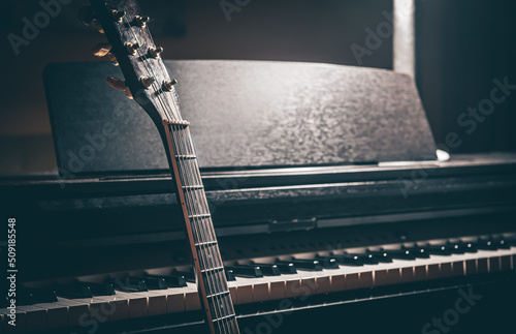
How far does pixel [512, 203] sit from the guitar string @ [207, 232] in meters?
Best guess: 0.525 m.
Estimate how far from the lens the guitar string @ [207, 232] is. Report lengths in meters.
Depth: 0.826 m.
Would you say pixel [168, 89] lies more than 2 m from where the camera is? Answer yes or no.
No.
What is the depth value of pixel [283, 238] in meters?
That's 0.979 m.
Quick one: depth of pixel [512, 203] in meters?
That's 1.131 m.
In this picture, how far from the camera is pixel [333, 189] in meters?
It's 0.993 m away.
